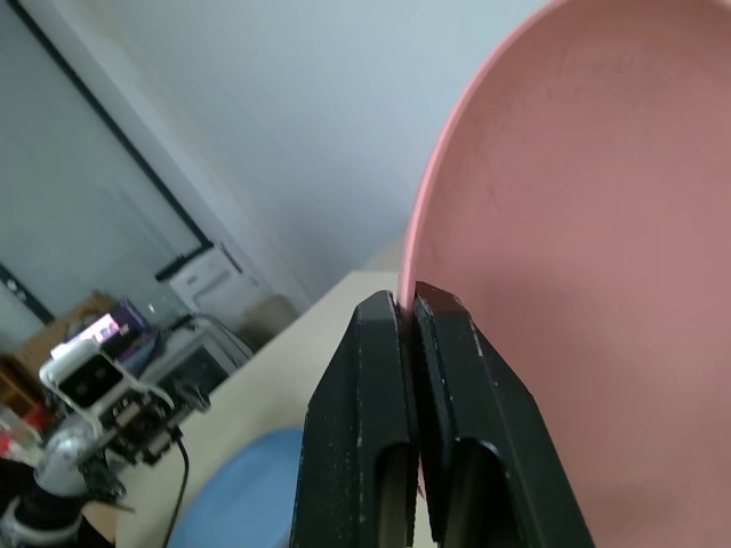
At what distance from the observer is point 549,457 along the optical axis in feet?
0.198

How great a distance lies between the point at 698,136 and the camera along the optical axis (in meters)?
0.143

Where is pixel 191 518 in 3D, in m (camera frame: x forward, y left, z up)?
(0.484, 0.185, -0.267)

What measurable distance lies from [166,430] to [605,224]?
39.6cm

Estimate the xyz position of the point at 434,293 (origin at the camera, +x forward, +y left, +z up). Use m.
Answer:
(0.085, -0.014, -0.004)

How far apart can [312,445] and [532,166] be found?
0.100m

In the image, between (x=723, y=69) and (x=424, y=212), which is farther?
(x=723, y=69)

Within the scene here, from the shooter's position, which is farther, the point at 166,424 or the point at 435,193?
the point at 166,424

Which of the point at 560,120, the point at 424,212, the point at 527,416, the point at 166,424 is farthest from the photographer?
the point at 166,424

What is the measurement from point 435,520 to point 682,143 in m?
0.142

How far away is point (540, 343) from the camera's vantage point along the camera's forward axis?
123 mm

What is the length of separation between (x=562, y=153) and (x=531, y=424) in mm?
93

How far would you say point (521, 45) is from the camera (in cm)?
10.4

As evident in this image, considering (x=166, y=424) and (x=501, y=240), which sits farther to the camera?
(x=166, y=424)

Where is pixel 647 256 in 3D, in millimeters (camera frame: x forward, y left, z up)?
(137, -89, 6)

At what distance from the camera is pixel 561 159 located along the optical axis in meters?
0.128

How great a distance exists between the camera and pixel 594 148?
0.132 metres

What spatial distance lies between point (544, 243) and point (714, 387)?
0.074 metres

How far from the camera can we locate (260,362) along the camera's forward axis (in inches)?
32.57

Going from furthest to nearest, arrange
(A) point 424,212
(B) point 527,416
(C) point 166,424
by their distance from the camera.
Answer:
(C) point 166,424
(A) point 424,212
(B) point 527,416

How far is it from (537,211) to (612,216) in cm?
2.7

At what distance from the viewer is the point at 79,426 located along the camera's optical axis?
15.17 inches

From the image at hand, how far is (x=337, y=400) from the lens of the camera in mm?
66
